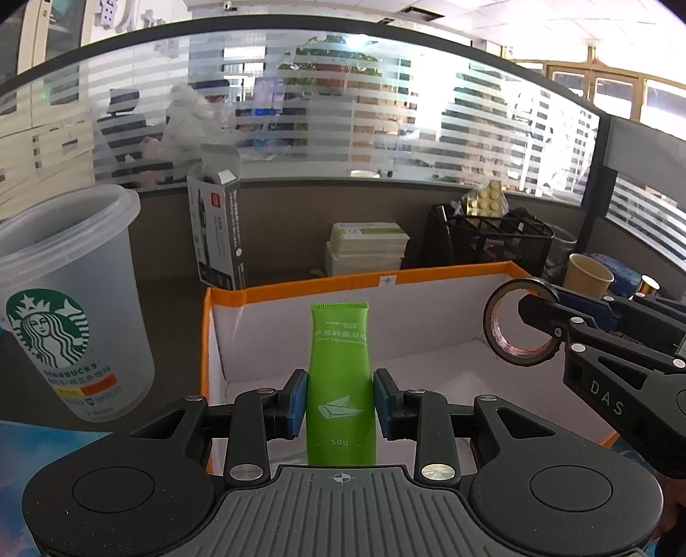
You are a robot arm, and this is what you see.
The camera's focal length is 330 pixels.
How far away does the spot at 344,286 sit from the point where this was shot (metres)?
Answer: 0.255m, roughly.
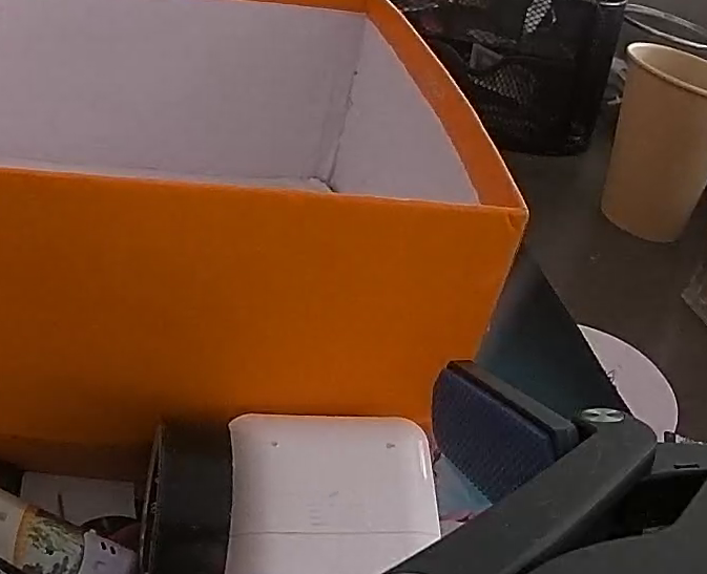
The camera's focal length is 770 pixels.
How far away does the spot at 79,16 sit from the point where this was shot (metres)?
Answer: 0.320m, roughly.
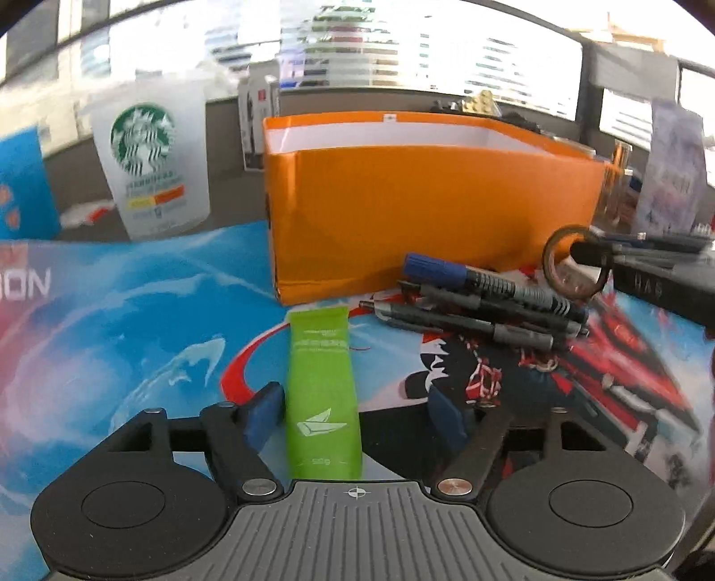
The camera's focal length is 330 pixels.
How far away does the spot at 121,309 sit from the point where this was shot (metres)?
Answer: 0.217m, roughly.
